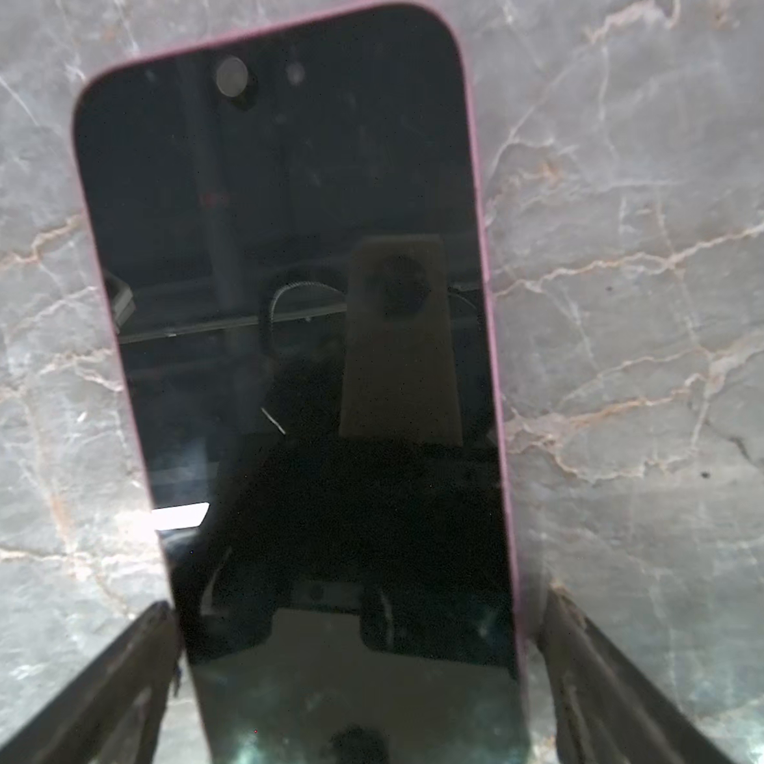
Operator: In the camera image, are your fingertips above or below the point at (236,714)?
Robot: above
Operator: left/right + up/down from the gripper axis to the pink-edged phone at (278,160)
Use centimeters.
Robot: left 1.3 centimetres / up 8.4 centimetres
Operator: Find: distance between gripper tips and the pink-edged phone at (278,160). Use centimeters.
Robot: 9.0 centimetres
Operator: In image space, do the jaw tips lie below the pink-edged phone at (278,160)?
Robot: yes
